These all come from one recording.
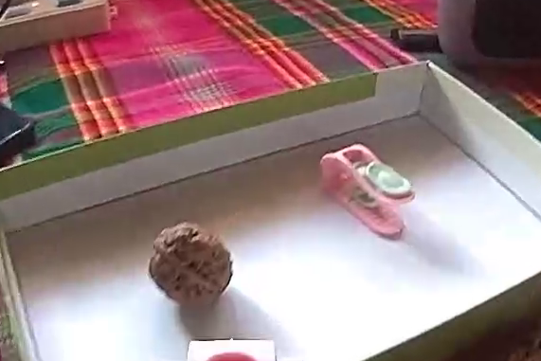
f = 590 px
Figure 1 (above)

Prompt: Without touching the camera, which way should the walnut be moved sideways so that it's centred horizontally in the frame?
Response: Right.

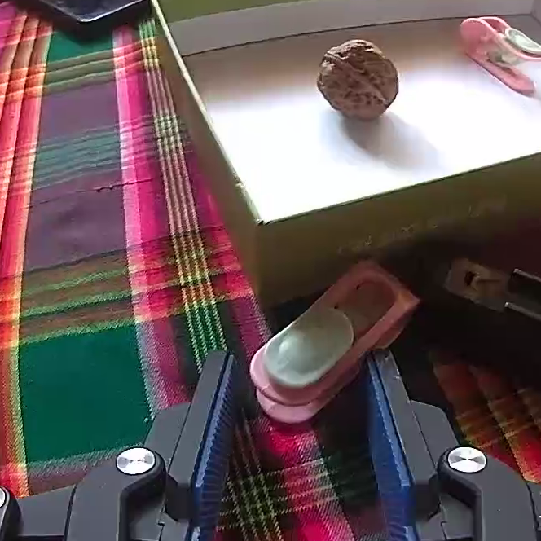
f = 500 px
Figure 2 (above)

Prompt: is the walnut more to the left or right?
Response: Right.

